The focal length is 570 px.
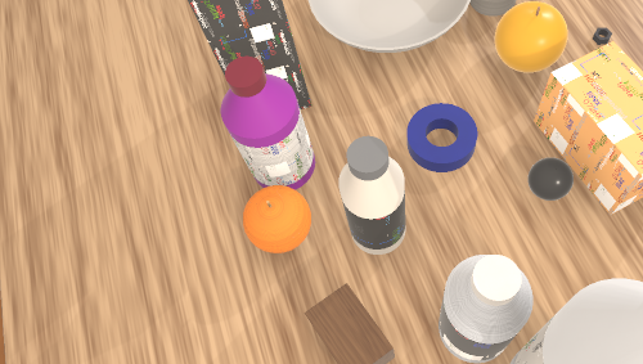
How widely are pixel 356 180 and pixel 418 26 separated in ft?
0.933

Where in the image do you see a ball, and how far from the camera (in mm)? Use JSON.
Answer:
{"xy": [551, 179], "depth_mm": 495}

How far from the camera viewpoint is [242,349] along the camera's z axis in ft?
1.664

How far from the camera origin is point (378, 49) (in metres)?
0.577

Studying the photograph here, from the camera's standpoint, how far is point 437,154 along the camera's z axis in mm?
542

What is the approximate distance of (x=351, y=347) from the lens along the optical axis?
450mm

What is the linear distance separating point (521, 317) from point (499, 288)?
43 millimetres

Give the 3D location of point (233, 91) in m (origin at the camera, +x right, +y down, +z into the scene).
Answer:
(-0.069, -0.071, 0.452)

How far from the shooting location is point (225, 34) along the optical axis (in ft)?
1.603

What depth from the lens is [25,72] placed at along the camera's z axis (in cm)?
68.7

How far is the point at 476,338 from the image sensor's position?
38.8 centimetres

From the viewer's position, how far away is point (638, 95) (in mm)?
469

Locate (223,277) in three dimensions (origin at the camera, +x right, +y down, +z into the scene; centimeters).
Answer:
(-9.1, 8.9, 53.9)

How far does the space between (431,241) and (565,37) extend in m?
0.239
